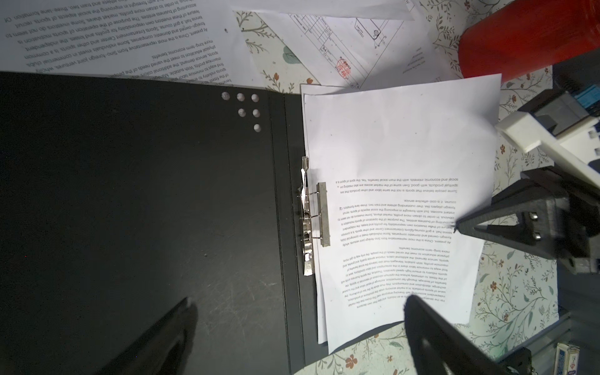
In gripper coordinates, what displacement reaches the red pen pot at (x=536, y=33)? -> 318 millimeters right, 134 millimeters up, 270 millimeters forward
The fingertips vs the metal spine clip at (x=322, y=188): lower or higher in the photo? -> lower
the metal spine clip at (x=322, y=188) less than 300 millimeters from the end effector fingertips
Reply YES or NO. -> YES
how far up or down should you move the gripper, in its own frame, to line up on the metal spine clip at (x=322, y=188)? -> 20 millimeters down
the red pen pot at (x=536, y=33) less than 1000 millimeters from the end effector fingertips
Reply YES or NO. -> YES
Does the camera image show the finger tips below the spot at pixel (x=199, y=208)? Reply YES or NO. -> YES
